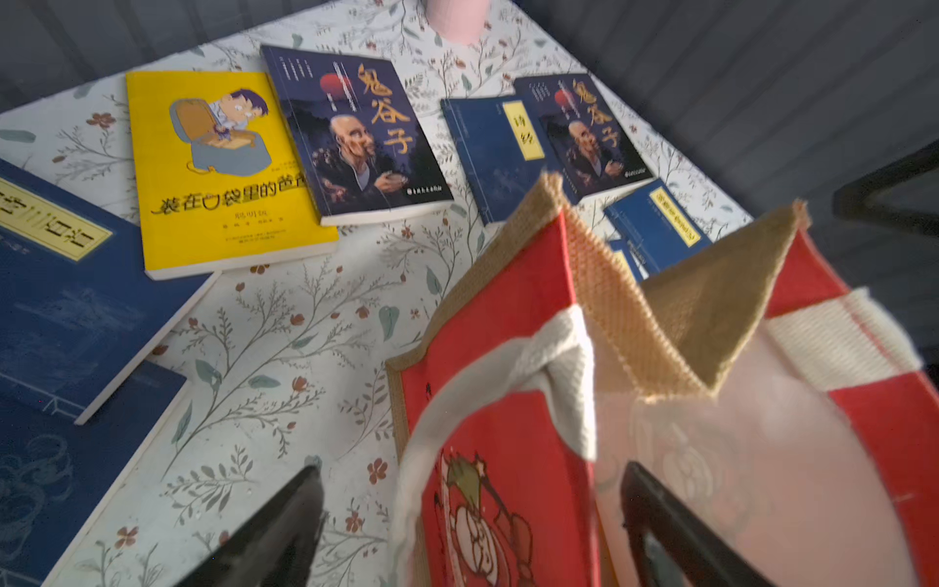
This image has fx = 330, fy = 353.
Viewed in portrait after an anticlockwise quarter-turn, does the yellow book at pixel 223,192 lie toward the top or bottom? Answer: bottom
If this image were rotated 180 degrees, which side of the yellow book at pixel 223,192 would the gripper be on, left or right? Answer: left
